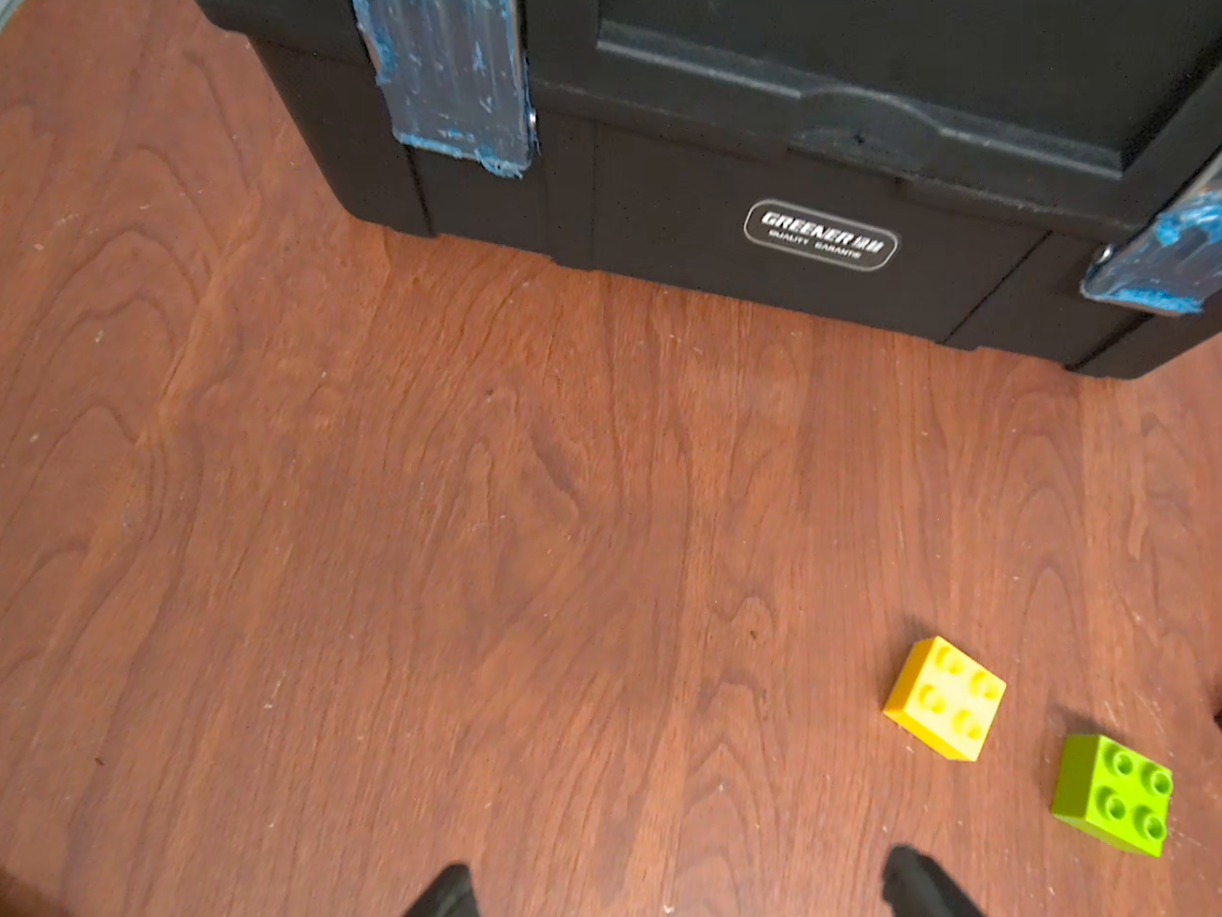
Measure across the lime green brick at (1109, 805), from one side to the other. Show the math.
Physical span ≈ 3.3 cm
Edges: (1095, 836), (1135, 752)
Span in pixels = √((1135 - 1095)² + (836 - 752)²) = 93 px
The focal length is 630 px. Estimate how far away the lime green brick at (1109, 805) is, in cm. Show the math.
Depth = focal length × physical span / span in pixels = 630 × 3.3 / 93 = 22.4 cm
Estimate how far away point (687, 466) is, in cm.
26.6
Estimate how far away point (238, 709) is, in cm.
21.6
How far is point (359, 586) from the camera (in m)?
0.233
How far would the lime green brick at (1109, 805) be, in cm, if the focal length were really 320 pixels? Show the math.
Depth = focal length × physical span / span in pixels = 320 × 3.3 / 93 = 11.4 cm
